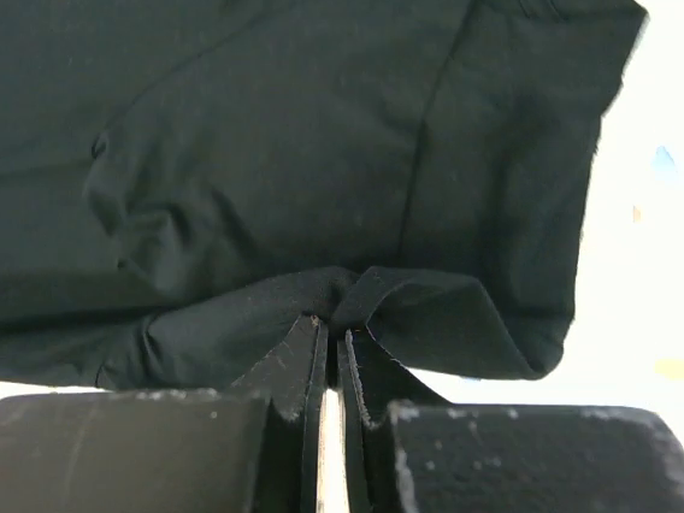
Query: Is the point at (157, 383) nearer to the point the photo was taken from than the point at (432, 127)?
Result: no
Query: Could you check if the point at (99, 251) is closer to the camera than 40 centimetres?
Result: yes
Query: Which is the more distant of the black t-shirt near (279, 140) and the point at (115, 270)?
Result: point at (115, 270)
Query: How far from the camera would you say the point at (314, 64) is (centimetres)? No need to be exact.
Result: 23
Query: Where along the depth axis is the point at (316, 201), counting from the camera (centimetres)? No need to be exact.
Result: 24
